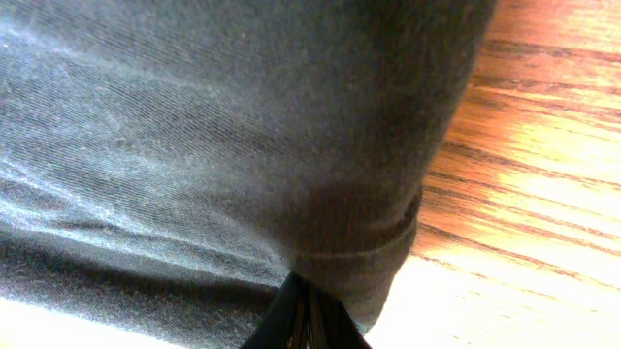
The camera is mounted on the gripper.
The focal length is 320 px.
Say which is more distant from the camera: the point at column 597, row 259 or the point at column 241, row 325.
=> point at column 241, row 325
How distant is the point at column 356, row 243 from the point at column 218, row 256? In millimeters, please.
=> 48
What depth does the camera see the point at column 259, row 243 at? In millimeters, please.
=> 95
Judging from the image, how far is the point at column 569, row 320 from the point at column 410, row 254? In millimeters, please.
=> 45
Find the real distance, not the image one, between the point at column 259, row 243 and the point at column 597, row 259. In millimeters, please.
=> 85
